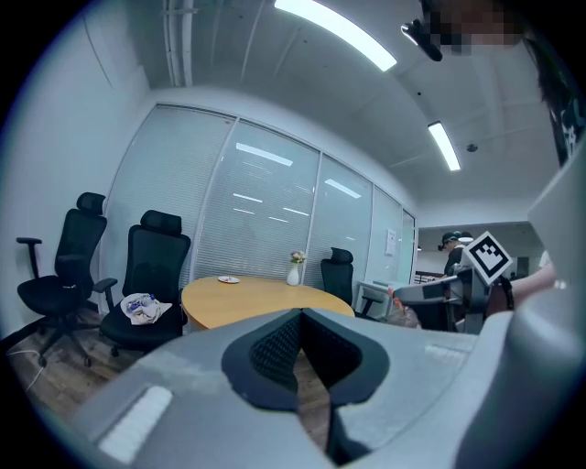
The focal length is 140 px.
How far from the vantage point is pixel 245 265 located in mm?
1233

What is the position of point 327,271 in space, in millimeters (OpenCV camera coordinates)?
(327, 359, 1354)

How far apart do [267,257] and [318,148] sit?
1463mm

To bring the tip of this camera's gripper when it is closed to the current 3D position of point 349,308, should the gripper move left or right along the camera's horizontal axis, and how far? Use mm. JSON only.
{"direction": "right", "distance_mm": 319}

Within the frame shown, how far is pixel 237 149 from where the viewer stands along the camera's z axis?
3.969ft

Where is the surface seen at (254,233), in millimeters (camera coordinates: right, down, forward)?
(-386, -28, 1273)

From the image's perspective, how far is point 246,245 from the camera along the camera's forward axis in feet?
4.082

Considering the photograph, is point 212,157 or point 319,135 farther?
point 319,135

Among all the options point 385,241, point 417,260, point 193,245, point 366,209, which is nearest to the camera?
point 193,245

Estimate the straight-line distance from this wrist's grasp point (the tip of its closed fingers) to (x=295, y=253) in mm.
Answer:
1051

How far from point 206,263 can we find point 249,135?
1379mm

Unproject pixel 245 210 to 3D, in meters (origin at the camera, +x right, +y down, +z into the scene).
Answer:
(-0.462, -0.244, 1.246)

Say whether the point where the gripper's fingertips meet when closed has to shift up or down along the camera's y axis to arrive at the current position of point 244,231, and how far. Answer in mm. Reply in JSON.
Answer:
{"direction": "up", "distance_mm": 99}

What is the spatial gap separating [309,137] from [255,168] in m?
0.882

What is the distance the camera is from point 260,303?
0.644 meters

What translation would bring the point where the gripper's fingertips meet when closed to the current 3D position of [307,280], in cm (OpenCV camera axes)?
(12.6, 43.7, 136.0)

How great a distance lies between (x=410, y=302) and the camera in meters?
0.158

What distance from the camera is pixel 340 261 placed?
1.433 meters

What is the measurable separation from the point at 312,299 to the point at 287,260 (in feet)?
1.976

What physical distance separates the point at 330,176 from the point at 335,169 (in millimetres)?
158

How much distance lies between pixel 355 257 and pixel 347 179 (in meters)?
1.104

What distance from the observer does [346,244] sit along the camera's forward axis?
1724mm

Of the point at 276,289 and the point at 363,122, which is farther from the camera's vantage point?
the point at 363,122

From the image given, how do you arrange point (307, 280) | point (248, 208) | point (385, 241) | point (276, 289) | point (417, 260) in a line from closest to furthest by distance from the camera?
point (276, 289), point (248, 208), point (307, 280), point (385, 241), point (417, 260)

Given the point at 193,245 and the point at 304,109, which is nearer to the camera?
the point at 193,245

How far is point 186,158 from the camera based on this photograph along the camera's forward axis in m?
1.003

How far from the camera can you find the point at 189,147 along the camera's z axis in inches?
39.76
